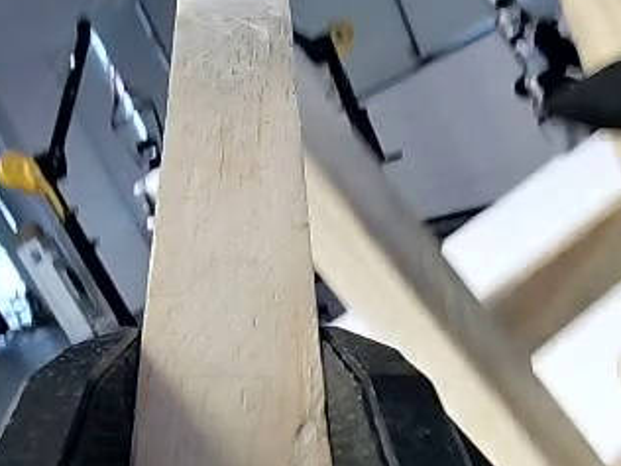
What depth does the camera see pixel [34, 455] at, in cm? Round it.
6 cm
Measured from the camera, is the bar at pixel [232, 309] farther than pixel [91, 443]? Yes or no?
yes
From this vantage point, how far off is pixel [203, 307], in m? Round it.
0.09 m
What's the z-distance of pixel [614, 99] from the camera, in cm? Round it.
19 cm
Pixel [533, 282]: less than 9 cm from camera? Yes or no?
no
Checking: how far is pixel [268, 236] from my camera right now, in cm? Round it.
10 cm
